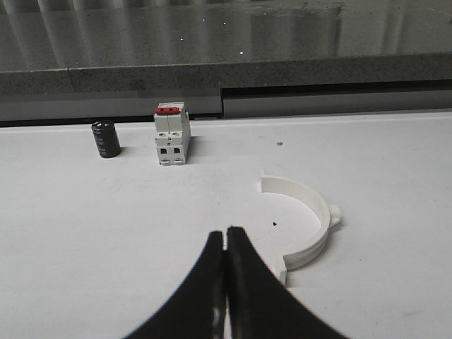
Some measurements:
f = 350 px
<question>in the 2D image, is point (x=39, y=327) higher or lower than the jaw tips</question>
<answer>In the 2D image, point (x=39, y=327) appears lower than the jaw tips.</answer>
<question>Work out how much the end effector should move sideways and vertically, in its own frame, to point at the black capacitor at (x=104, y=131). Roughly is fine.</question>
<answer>The gripper should go 17 centimetres to the left and 6 centimetres down.</answer>
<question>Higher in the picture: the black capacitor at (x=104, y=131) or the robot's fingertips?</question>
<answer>In the picture, the black capacitor at (x=104, y=131) appears higher than the robot's fingertips.</answer>
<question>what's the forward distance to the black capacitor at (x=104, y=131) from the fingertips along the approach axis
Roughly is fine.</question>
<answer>Approx. 35 centimetres.</answer>
